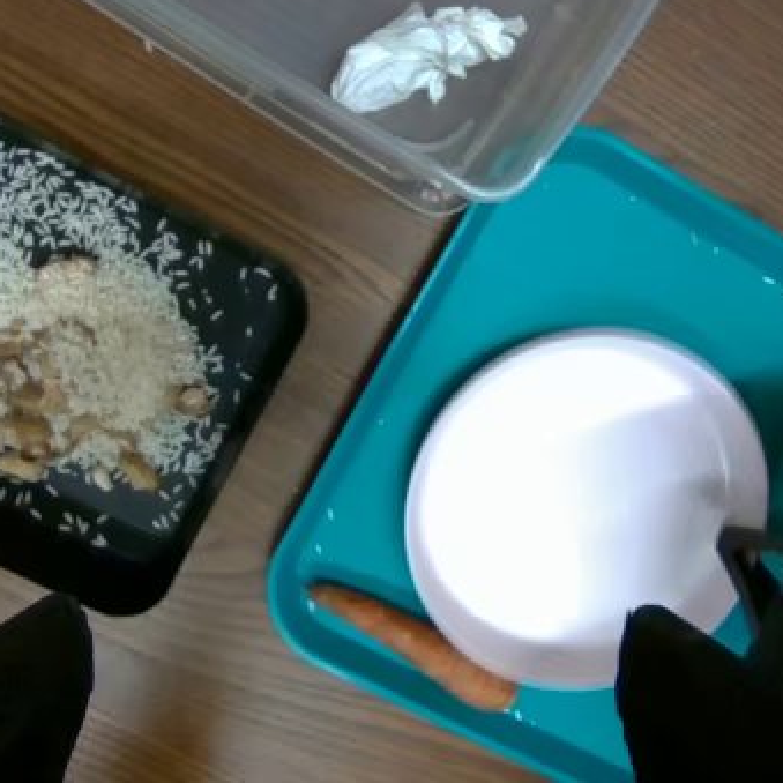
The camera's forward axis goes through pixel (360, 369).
Using camera axes x right, y down, z forward, what displacement in cm would take the gripper's fingertips to the carrot? (3.0, 10.5, 28.8)
